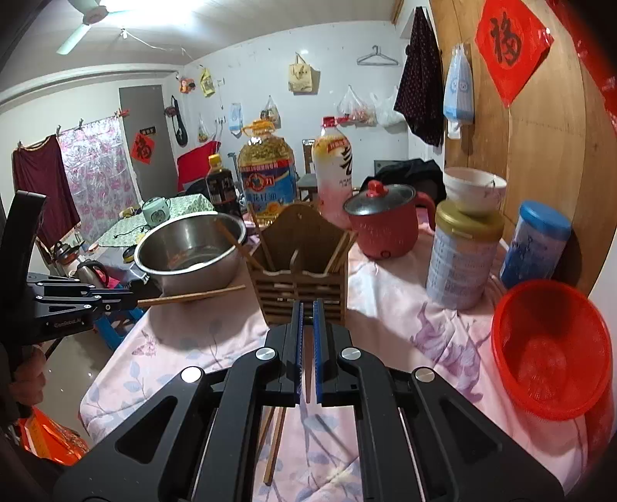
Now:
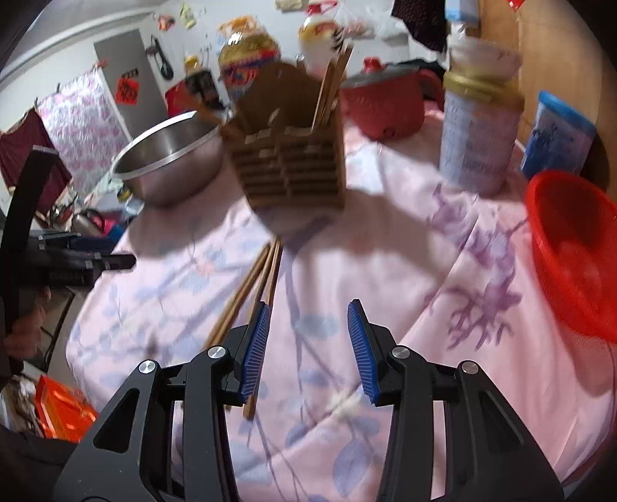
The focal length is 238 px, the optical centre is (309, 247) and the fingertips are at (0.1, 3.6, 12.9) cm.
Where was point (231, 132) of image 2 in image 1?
[257, 265]
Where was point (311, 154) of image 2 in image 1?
[322, 291]
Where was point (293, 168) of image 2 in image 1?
[306, 299]
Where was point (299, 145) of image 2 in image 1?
[312, 285]
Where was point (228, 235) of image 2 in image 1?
[247, 343]
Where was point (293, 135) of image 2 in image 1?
[308, 275]
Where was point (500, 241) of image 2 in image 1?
[469, 353]
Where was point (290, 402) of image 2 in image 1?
[300, 474]
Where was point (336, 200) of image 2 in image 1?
[338, 323]
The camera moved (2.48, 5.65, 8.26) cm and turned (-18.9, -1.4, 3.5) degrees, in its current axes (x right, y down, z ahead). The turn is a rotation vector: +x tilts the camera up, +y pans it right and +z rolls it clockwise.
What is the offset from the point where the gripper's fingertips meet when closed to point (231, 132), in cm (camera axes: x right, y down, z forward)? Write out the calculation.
In image 1: (257, 265)
Lens distortion: too large to triangulate
Estimated depth ≈ 25.0 cm
Right of the camera ≈ -9.3 cm
Down from the camera ≈ -13.7 cm
Offset = (right, down, depth) − fingertips = (-9.3, -13.7, 25.0) − (0.1, 3.6, 12.9) = (-9.4, -17.3, 12.1) cm
If I closed now, would that point be between the fingertips? no
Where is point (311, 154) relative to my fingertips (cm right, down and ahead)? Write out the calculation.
In image 1: (322, 291)
Lens distortion: too large to triangulate
Estimated depth ≈ 25.9 cm
Right of the camera ≈ 0.3 cm
Down from the camera ≈ -10.7 cm
Offset = (right, down, depth) − fingertips = (0.3, -10.7, 25.9) − (0.1, 3.6, 12.9) = (0.2, -14.3, 13.0) cm
If I closed now, would that point be between the fingertips? no
